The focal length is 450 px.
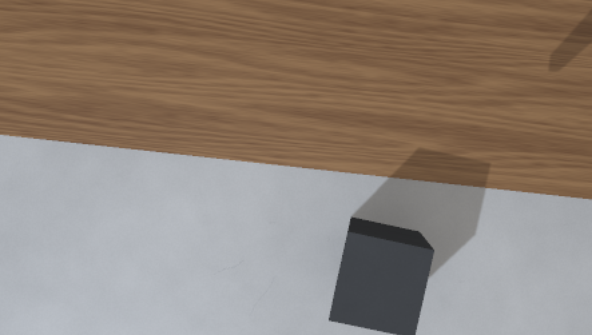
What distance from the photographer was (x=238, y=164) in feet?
0.698

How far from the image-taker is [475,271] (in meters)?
0.197

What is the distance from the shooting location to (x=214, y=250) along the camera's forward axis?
0.706 feet

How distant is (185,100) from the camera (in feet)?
0.704

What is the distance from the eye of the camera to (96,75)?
0.723 feet

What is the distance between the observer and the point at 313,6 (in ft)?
0.673

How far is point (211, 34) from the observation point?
8.36 inches

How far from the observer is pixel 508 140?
193mm
